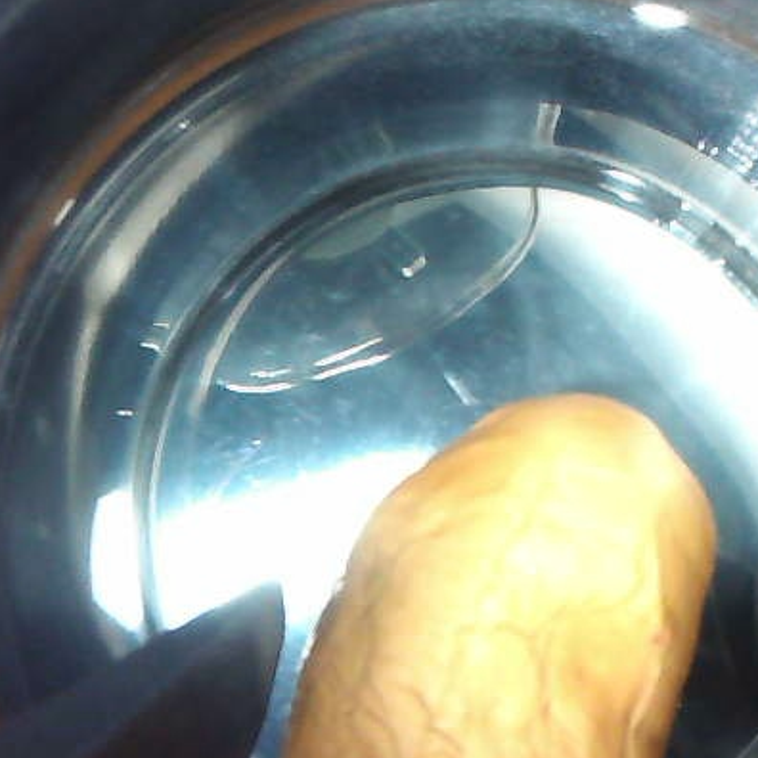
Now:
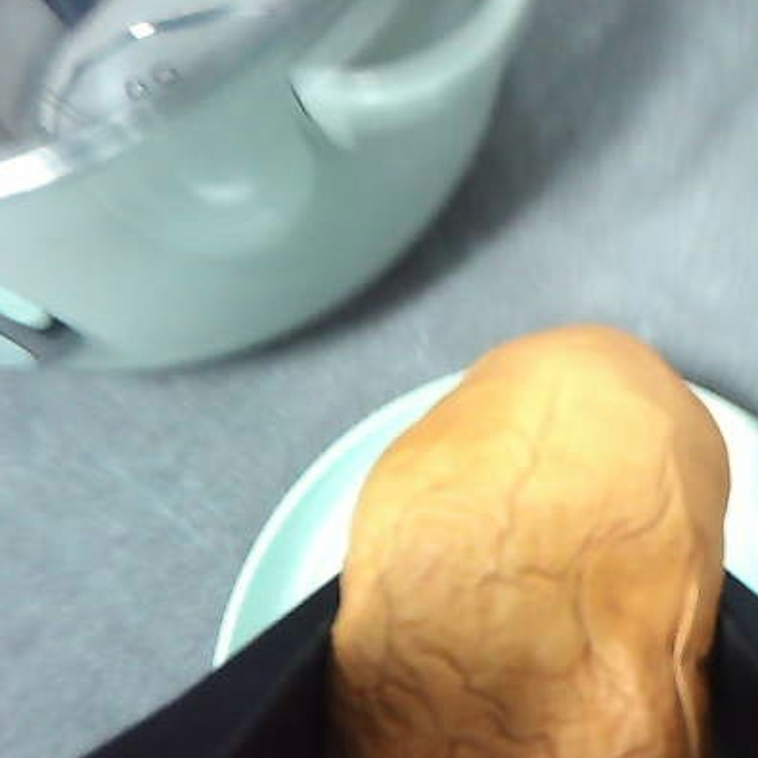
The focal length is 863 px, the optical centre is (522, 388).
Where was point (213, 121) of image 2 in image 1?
out of view
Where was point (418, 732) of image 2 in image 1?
moved
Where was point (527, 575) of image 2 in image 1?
moved
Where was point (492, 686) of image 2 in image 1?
moved
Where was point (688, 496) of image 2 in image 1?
moved
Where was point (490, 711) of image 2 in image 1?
moved
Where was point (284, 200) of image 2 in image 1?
out of view
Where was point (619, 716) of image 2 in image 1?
moved
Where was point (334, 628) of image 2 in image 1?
on the gripper
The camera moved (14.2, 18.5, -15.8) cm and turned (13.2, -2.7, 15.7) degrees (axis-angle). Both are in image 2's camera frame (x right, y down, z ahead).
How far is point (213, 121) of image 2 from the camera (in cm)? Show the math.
Match in image 1: out of view, so can't triangulate
Estimated depth: about 19.6 cm
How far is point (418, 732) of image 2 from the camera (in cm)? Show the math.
Match in image 1: it moved, so can't triangulate
Estimated depth: about 9.0 cm
